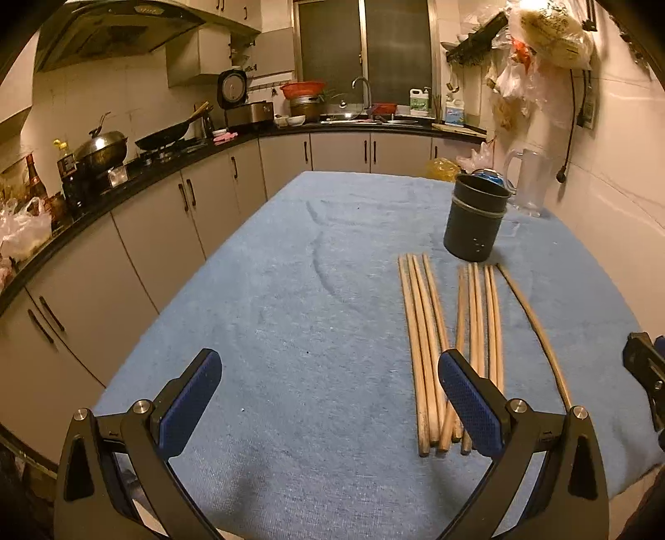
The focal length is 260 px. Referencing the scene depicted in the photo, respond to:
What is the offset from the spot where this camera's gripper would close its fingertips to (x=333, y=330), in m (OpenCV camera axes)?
(0.003, 0.014, 0.099)

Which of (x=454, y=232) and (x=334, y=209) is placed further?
(x=334, y=209)

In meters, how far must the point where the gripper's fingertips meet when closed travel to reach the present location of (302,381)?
0.077

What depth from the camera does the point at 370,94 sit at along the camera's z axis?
64.82 inches

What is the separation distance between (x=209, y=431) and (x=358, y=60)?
2283 millimetres

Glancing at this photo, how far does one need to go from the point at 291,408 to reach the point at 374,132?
59.63 inches

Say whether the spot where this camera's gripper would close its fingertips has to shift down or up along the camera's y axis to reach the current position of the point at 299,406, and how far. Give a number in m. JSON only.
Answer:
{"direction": "down", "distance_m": 0.061}

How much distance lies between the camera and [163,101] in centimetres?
108.5

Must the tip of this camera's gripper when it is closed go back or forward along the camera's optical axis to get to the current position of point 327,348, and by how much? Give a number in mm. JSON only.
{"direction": "forward", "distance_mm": 84}

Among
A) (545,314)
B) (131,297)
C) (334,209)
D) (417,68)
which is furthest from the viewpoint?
(417,68)

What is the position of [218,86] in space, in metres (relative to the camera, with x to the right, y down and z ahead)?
(-0.750, -1.282, 1.246)

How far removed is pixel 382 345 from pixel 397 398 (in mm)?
52

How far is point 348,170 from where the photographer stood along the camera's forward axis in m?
1.498

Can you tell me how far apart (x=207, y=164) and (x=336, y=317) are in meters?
1.150

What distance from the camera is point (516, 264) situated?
302 millimetres

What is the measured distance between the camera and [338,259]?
32.0 centimetres

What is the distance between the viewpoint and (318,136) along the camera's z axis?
1.398 meters

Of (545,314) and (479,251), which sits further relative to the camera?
(479,251)

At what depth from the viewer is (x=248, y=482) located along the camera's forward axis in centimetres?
12.0

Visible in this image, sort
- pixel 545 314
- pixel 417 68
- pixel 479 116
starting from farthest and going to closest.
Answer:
pixel 417 68, pixel 479 116, pixel 545 314

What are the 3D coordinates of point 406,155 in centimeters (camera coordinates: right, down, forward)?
(45.6, -72.1, 135.7)

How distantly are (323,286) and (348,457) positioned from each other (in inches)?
7.08

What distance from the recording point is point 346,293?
0.270m

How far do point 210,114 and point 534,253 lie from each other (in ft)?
6.690

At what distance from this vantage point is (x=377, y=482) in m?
0.121

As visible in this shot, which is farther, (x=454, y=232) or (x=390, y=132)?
(x=390, y=132)

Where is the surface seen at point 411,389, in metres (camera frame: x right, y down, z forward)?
(0.062, 0.087, 0.176)
